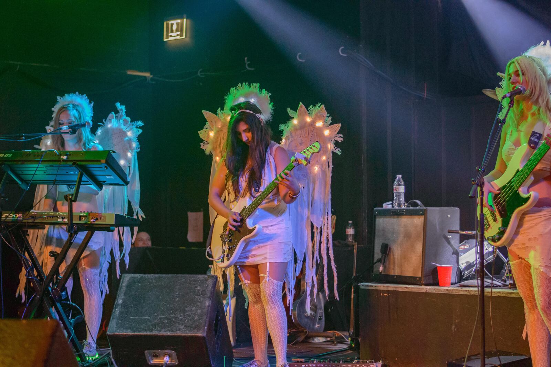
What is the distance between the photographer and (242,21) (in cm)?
722

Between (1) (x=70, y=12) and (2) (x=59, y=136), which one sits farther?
(1) (x=70, y=12)

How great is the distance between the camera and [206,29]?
24.5ft

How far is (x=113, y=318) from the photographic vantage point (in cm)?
324

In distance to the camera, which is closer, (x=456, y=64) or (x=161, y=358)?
(x=161, y=358)

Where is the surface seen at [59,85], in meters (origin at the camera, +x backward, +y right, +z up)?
(-6.44, -2.73, 1.23)

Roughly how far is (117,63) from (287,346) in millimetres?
4633

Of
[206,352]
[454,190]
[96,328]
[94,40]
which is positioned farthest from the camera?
[94,40]

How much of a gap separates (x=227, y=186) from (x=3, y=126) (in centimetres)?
345

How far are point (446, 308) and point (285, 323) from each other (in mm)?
1267

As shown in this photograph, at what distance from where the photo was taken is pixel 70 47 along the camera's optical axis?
6.69 meters

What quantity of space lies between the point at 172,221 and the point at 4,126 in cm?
269

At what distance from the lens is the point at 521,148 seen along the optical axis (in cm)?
283

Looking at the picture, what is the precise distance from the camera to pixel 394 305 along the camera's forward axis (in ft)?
13.1

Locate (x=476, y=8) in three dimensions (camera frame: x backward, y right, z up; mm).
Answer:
(-5707, 2256, 1962)

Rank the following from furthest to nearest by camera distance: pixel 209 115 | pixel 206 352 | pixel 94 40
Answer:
pixel 94 40
pixel 209 115
pixel 206 352

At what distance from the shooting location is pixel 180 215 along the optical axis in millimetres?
7570

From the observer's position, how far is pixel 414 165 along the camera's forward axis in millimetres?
6012

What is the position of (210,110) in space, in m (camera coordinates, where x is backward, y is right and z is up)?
(-7.32, -0.93, 1.05)

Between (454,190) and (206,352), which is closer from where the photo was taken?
(206,352)

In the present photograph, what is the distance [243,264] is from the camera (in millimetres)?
3398

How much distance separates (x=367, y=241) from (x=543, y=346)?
3.33 meters

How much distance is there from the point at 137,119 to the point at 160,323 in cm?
479
